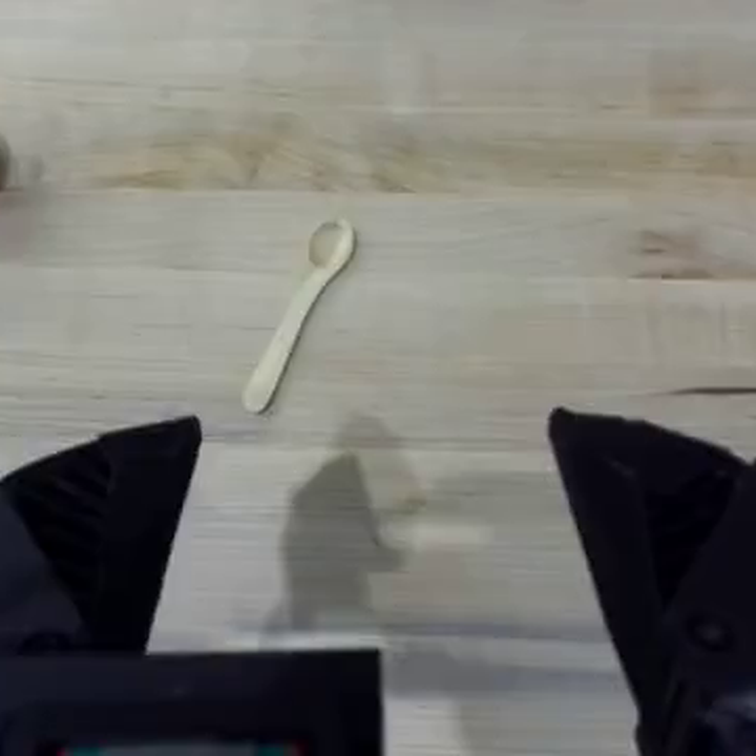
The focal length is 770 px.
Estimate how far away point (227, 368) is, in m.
0.394
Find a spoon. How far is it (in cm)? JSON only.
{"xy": [332, 238], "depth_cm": 40.5}
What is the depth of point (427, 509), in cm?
37.6
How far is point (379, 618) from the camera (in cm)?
36.7
